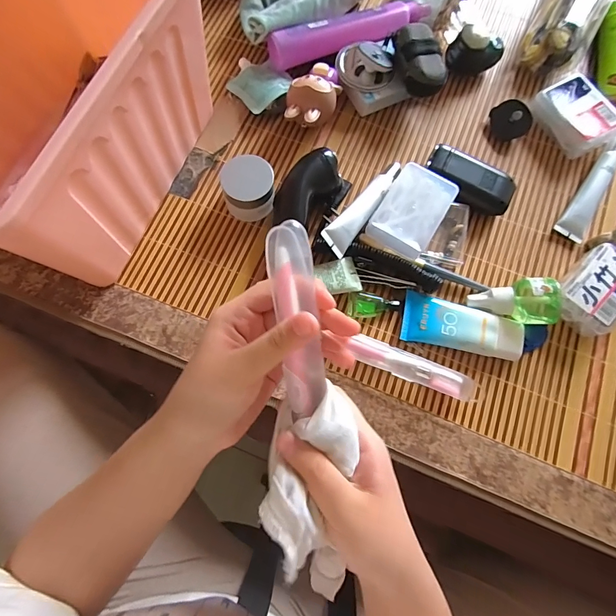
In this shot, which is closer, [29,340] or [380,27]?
[29,340]

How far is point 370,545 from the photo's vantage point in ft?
0.722

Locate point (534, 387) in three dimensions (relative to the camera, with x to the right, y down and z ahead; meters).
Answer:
(0.220, 0.077, 0.370)

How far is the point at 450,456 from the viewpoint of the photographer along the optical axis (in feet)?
1.140

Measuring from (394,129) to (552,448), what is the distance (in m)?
0.371

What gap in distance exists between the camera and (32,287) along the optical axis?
35.1cm

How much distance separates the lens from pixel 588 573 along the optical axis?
0.386 m

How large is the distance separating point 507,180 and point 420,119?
0.410 feet

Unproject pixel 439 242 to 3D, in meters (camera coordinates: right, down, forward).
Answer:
(0.143, -0.073, 0.402)

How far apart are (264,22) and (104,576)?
0.533m

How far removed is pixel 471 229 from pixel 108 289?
1.292ft

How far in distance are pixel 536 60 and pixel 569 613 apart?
60.2 cm

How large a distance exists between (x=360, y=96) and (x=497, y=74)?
18.5 cm

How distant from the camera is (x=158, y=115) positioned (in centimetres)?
31.1

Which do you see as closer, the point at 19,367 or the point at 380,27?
the point at 19,367

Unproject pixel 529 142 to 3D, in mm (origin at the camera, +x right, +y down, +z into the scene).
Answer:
(257, -194, 431)

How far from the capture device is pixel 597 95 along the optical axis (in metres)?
0.413

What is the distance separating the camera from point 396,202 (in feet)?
1.198

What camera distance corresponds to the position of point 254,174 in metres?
0.352

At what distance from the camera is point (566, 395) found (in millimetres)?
369
